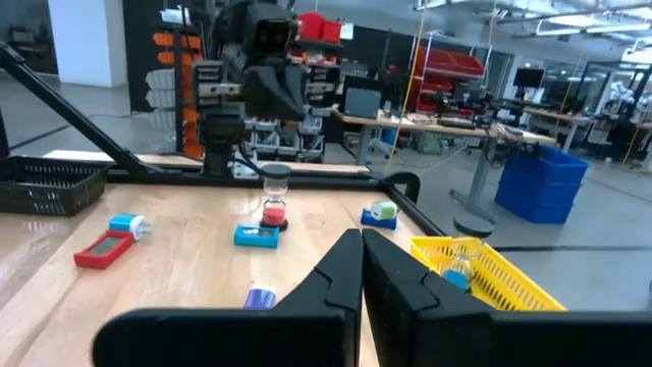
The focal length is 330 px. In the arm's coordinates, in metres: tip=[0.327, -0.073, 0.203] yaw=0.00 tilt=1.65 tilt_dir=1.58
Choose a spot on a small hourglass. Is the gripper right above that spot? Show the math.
Small hourglass: at (277, 172)
Where the gripper would land: below the picture
Offset right in the picture ≈ -0.079 m
Offset up in the picture ≈ 0.394 m
Picture right, in the arm's axes = (cos(yaw), sin(yaw)) = (cos(0.00), sin(0.00)) = (1.000, 0.000)
Picture up, in the arm's axes = (-sin(yaw), cos(yaw)) = (0.000, 1.000)
Move = offset right × picture right + offset up × picture up = -0.079 × (1.000, 0.000) + 0.394 × (0.000, 1.000) = (-0.079, 0.394) m
New position = tip + move = (0.327, -0.073) + (-0.079, 0.394) = (0.248, 0.321) m
Length of the move = √((-0.079)² + 0.394²) = 0.402 m
Lined up (within 0.02 m)? 0.402 ≥ 0.02, so no
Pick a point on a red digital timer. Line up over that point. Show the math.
Red digital timer: at (100, 254)
Where the gripper would land: below the picture
Offset right in the picture ≈ -0.263 m
Offset up in the picture ≈ 0.250 m
Picture right, in the arm's axes = (cos(yaw), sin(yaw)) = (cos(0.00), sin(0.00)) = (1.000, 0.000)
Picture up, in the arm's axes = (-sin(yaw), cos(yaw)) = (0.000, 1.000)
Move = offset right × picture right + offset up × picture up = -0.263 × (1.000, 0.000) + 0.250 × (0.000, 1.000) = (-0.263, 0.250) m
New position = tip + move = (0.327, -0.073) + (-0.263, 0.250) = (0.064, 0.177) m
Length of the move = √((-0.263)² + 0.250²) = 0.363 m
Lined up already (within 0.02 m)? 0.363 ≥ 0.02, so no
